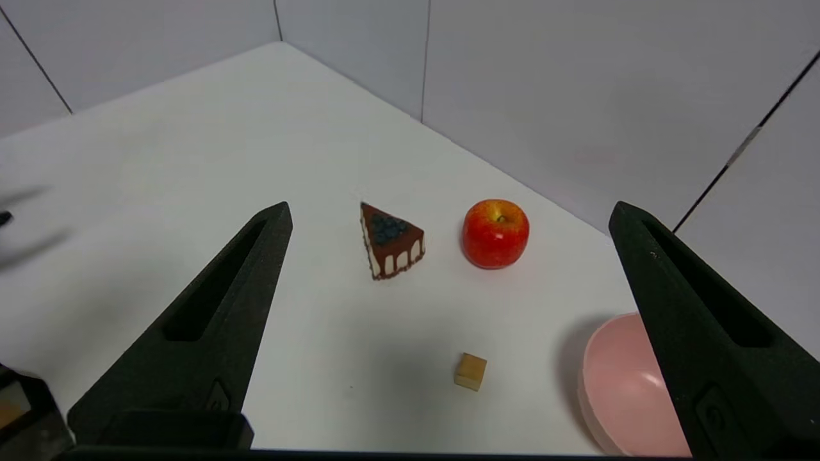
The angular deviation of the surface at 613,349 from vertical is 28 deg.
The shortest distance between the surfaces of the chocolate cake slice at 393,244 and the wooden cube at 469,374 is 12.3 cm.
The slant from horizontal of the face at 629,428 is 2 deg.
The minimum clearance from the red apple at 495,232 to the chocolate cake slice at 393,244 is 4.4 cm.
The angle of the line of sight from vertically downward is 41 deg.
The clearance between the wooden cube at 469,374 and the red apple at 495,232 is 11.2 cm.
